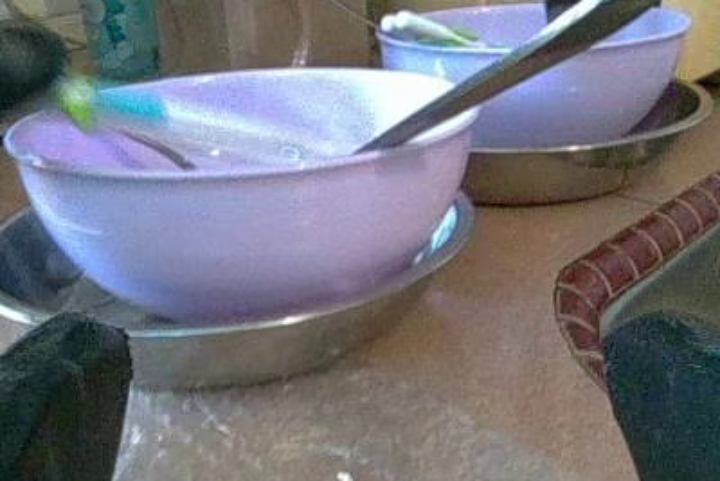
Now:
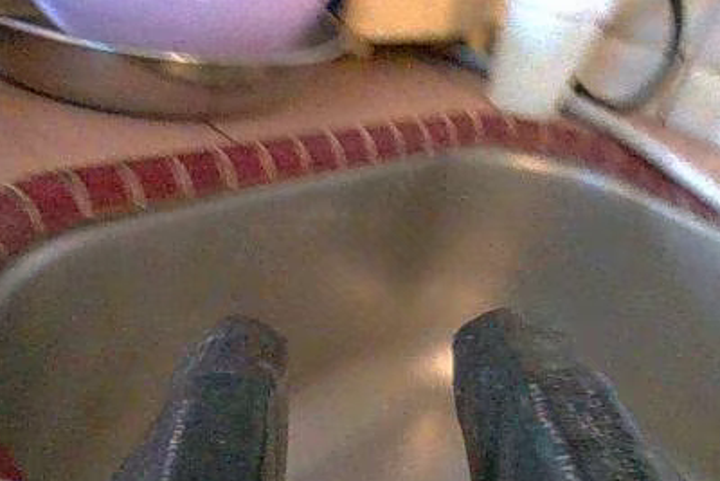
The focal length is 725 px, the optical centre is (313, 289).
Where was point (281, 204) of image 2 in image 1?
[709, 249]
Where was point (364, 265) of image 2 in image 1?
out of view
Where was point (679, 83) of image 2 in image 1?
out of view
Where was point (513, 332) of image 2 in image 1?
on the gripper
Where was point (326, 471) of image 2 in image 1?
out of view
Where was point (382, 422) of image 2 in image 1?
out of view
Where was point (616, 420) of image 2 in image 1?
on the gripper
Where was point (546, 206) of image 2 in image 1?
out of view
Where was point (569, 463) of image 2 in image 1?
on the gripper
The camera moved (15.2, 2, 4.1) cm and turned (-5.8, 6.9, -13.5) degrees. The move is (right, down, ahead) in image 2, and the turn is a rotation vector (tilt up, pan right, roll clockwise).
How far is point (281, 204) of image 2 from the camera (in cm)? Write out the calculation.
Match in image 1: (709, 249)
Lens distortion: small
With the camera's turn undone = (709, 249) rotated by (5.8, -6.9, 13.5) degrees = (611, 259)
Disparity in x = 611 − 281 = 330 px
Pixels from centre = 611 − 313 = 298 px
Depth = (focal length × move right − pixels from centre × move ahead) ÷ disparity = (725 × 15.2 − 298 × 4.1) ÷ 330 = (11020 − 1221.8) ÷ 330 = 9798.2 ÷ 330 = 29.7 cm
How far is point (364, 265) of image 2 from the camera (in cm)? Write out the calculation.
Match in image 1: out of view, so can't triangulate
Depth by eye ≈ 35.1 cm
